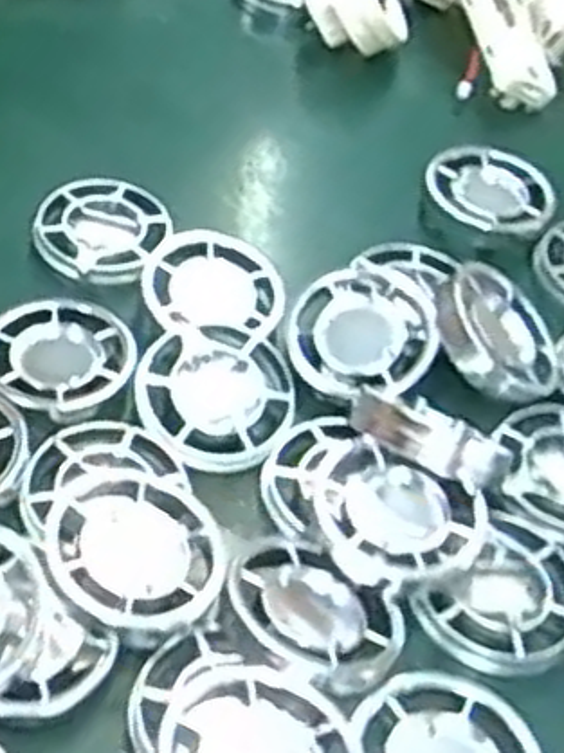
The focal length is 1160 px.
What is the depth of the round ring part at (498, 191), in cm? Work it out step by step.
Endpoints: (425, 169), (554, 212)
Real size ≈ 4.3 cm
Apparent size = √((554 - 425)² + (212 - 169)²) = 136 px
Distance = focal length · real size / apparent size = 1160 · 4.3 / 136 = 36.7 cm
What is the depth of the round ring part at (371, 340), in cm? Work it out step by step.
Endpoints: (283, 334), (439, 333)
Real size ≈ 4.1 cm
Apparent size = √((439 - 283)² + (334 - 333)²) = 156 px
Distance = focal length · real size / apparent size = 1160 · 4.1 / 156 = 30.5 cm
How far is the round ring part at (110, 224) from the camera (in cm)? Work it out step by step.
Endpoints: (30, 230), (172, 230)
Real size ≈ 4.1 cm
Apparent size = 172 - 30 = 142 px
Distance = focal length · real size / apparent size = 1160 · 4.1 / 142 = 33.5 cm
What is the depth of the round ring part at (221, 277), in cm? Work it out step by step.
Endpoints: (139, 285), (284, 285)
Real size ≈ 4.0 cm
Apparent size = 284 - 139 = 145 px
Distance = focal length · real size / apparent size = 1160 · 4.0 / 145 = 32.0 cm
